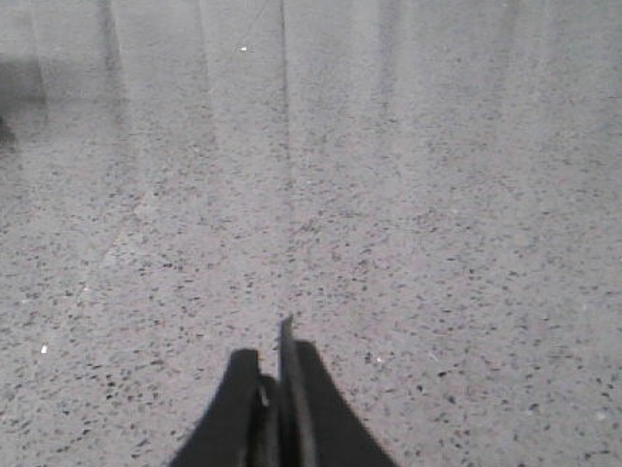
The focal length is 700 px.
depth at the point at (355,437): 3.4 inches
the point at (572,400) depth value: 8.6 inches
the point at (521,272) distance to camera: 10.9 inches
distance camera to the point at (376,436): 8.1 inches
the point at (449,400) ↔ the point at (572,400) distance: 1.4 inches
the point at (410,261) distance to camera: 11.3 inches
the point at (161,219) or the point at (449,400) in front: The point at (449,400)
